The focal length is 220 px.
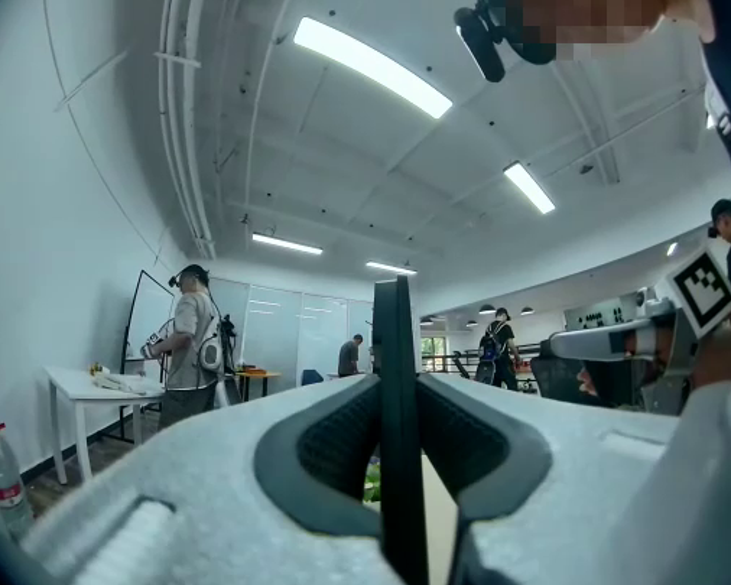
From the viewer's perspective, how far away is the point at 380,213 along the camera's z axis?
4.186 metres

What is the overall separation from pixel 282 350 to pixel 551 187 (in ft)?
19.290

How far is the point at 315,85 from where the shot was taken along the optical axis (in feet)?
5.954

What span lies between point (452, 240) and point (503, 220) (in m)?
1.360

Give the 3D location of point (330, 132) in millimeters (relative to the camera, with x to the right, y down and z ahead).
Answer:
(-526, -2077, 2440)

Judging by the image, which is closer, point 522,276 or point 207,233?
point 207,233

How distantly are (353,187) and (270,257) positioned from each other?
243.4cm

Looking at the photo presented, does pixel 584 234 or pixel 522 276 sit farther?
pixel 522 276

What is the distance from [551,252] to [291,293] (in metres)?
5.429

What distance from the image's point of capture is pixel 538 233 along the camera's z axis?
3.510 m

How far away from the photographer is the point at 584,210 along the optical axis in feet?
8.716

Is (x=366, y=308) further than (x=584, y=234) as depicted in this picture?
Yes

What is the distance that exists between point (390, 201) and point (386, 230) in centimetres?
101.4

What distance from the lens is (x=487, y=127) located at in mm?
2046

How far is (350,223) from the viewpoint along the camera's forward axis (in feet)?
14.763

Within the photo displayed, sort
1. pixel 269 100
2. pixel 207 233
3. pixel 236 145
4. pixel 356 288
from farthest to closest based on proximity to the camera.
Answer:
1. pixel 356 288
2. pixel 207 233
3. pixel 236 145
4. pixel 269 100

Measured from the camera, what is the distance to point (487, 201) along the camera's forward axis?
3.503 metres

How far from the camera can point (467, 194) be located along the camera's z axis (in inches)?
129.79

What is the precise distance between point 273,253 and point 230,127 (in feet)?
9.094

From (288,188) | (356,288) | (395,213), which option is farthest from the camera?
(356,288)

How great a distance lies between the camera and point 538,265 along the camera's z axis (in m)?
3.476

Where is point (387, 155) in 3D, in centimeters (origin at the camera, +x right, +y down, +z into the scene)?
(27.9, -197.9, 277.9)

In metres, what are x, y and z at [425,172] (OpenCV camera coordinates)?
(0.911, -1.897, 3.041)
